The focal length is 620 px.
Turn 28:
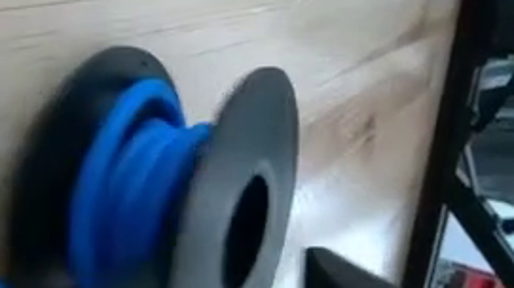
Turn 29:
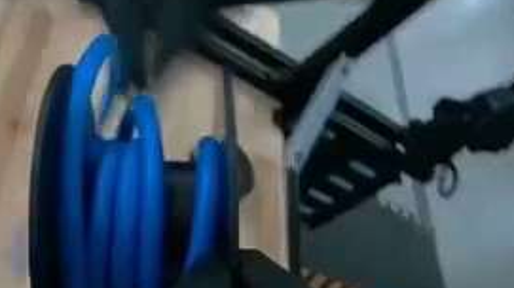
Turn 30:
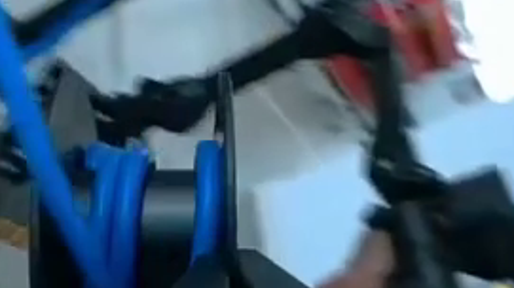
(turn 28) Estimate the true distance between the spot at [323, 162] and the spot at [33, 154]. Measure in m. 0.202 m.
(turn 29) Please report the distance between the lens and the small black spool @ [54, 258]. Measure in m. 0.109 m.
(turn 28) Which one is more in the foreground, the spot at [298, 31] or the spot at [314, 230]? The spot at [298, 31].
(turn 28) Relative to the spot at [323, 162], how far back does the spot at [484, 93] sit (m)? 0.245 m.
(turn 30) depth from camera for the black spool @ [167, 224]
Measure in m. 0.113 m.
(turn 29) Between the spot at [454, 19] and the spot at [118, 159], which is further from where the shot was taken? The spot at [454, 19].
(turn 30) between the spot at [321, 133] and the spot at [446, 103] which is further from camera The spot at [321, 133].
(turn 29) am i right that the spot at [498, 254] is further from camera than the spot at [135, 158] Yep.
